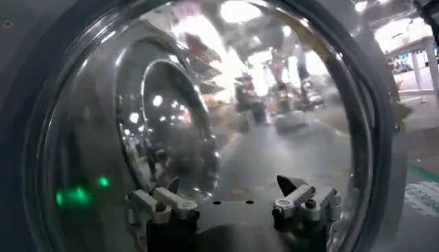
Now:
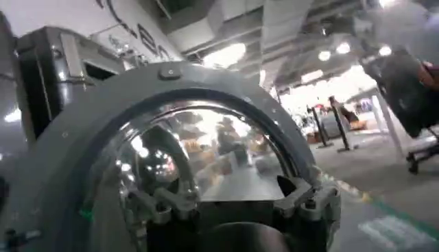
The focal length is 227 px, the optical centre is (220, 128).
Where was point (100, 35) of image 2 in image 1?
out of view
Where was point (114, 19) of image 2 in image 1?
out of view
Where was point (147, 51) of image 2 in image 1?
out of view
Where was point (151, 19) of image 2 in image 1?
out of view
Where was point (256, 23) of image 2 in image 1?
out of view
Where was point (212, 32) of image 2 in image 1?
out of view
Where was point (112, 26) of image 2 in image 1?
out of view
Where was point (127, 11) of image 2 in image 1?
out of view
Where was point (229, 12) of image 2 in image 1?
out of view
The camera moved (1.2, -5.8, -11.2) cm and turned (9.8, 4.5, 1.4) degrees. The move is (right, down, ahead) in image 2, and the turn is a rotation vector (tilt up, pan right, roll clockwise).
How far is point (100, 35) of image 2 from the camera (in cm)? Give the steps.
Match in image 1: out of view, so can't triangulate
Estimated depth ≈ 224.5 cm
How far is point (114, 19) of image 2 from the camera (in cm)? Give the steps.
Match in image 1: out of view, so can't triangulate
Estimated depth ≈ 273.6 cm
